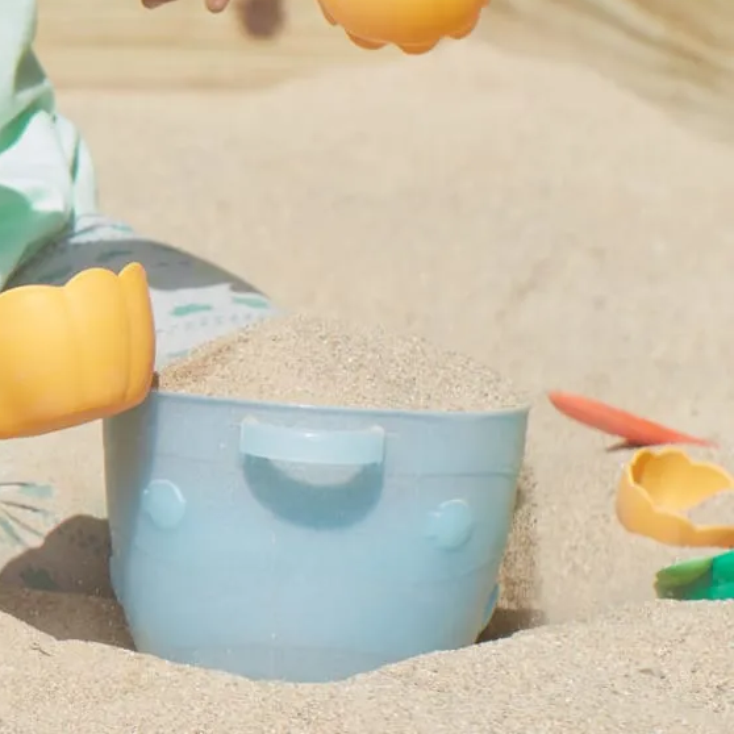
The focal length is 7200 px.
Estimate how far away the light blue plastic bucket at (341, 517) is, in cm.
309.9
